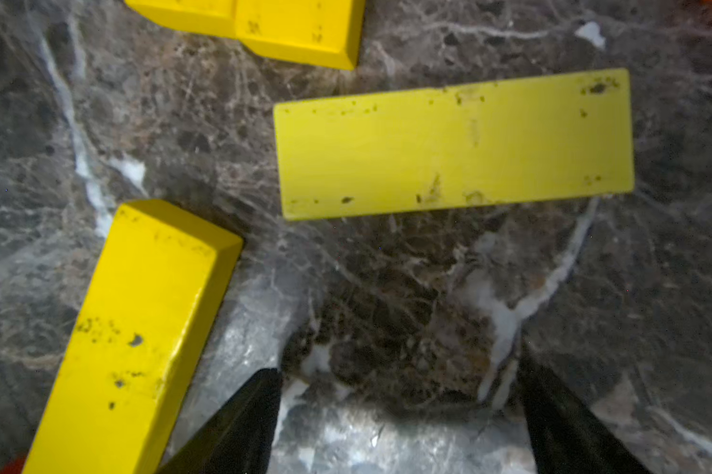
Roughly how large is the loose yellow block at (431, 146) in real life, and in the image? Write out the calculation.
Physical span ≈ 8.9 cm
Edge pixels: (278, 160), (631, 130)
Apparent span = √((631 - 278)² + (160 - 130)²) = 354 px
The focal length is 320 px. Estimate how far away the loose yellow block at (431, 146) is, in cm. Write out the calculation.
Depth = focal length · physical span / apparent span = 320 · 8.9 / 354 = 8.0 cm
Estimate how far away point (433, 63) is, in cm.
9.3
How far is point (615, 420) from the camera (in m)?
0.096
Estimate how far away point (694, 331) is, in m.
0.094
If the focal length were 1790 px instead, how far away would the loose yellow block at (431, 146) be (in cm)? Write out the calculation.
Depth = focal length · physical span / apparent span = 1790 · 8.9 / 354 = 45.0 cm
